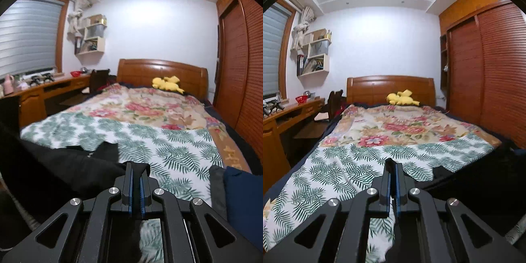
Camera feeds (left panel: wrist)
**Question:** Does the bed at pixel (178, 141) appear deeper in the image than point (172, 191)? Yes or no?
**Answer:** yes

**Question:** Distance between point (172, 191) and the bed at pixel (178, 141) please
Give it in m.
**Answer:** 0.315 metres

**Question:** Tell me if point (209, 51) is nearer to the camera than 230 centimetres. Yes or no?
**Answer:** yes

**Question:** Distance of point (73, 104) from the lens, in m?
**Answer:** 1.453 metres

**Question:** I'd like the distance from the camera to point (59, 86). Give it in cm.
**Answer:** 145.8 centimetres

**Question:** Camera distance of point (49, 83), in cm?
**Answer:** 123.8 centimetres

